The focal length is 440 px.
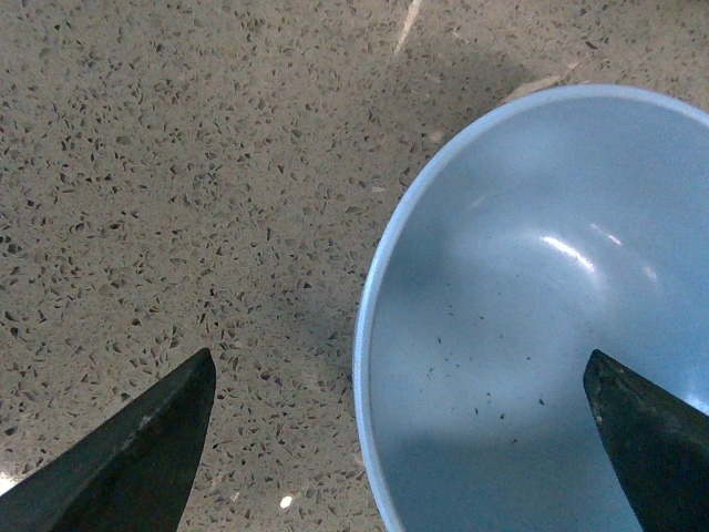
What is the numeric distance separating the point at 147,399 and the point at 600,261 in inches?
5.67

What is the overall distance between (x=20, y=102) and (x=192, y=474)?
117 millimetres

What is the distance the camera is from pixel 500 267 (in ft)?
0.489

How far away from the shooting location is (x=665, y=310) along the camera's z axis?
14.6 cm

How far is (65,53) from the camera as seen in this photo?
0.132m

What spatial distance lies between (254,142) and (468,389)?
105 mm

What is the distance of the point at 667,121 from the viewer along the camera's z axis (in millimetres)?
106

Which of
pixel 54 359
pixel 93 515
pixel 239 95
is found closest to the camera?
pixel 93 515

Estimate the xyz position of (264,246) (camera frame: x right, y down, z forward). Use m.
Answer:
(-0.028, -0.008, 0.137)

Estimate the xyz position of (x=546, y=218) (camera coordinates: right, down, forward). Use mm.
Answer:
(64, -18, 146)

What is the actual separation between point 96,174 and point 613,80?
7.52 inches

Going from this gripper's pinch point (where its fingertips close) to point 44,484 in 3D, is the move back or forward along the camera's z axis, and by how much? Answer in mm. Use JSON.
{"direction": "back", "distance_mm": 40}

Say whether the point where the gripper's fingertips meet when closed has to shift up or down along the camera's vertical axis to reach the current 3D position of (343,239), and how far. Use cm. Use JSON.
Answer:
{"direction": "up", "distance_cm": 3.2}

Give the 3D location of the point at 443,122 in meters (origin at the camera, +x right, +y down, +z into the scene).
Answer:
(0.032, -0.053, 0.156)

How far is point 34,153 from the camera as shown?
126 millimetres

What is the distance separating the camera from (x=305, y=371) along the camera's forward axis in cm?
13.5

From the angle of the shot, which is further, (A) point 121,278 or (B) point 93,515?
(A) point 121,278

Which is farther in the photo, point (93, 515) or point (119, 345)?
point (119, 345)

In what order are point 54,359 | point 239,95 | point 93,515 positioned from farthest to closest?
point 239,95 → point 54,359 → point 93,515

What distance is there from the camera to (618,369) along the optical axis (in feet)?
0.299

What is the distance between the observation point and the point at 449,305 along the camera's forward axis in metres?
0.144

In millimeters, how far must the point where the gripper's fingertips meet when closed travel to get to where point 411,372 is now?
38

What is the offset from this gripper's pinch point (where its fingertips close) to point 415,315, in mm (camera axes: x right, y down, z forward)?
(11, -8, 39)

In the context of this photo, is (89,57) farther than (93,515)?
Yes

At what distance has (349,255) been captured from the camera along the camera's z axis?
142mm

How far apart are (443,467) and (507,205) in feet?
0.272

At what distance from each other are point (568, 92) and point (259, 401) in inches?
4.47
